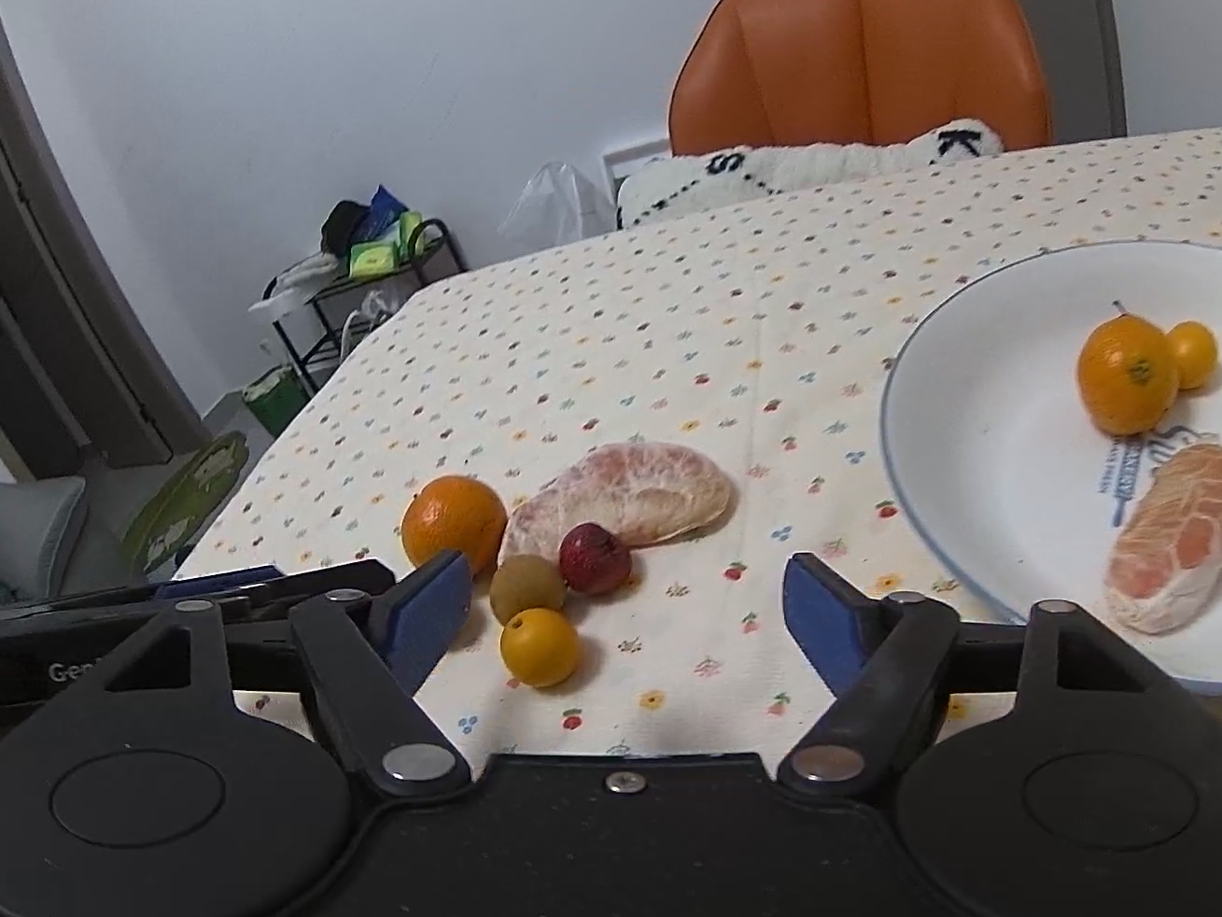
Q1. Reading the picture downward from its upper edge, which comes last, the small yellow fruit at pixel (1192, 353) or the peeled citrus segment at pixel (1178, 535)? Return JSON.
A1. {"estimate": "the peeled citrus segment"}

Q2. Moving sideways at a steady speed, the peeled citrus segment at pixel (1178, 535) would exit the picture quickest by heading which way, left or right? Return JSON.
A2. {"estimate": "right"}

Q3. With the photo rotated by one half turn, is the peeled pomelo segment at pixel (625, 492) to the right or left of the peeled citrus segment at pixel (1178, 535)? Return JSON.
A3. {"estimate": "right"}

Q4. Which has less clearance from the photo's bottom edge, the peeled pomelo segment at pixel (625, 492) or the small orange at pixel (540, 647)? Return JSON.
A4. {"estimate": "the small orange"}

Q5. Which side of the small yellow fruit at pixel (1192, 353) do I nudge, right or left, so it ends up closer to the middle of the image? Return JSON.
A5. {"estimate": "right"}

